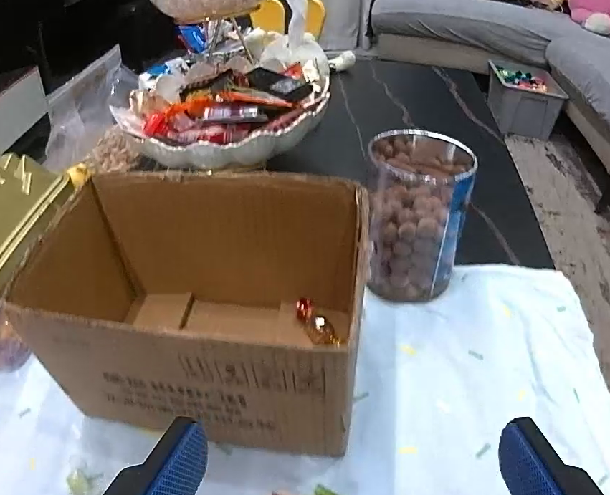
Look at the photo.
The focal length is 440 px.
> Which is closest to the camera between the open cardboard box @ (x=218, y=372) and pixel (x=98, y=11)?
the open cardboard box @ (x=218, y=372)
> Depth estimate for pixel (x=24, y=453), please. I need it in centimetres.
30.8 cm
> Estimate depth: pixel (x=426, y=154). I need it in centimetres.
40.9 cm
> i need the depth for pixel (x=573, y=421)
I need it in centimetres.
30.7 cm
> Along the viewing direction, how far away is pixel (x=249, y=352), in centimetres?
21.7 cm
> Any idea how far pixel (x=98, y=11) is from the open cardboard box @ (x=218, y=372), in centimetres?
196.4 cm
> How distant is pixel (x=249, y=352) from pixel (x=506, y=25), in centimetres?
182.8 cm
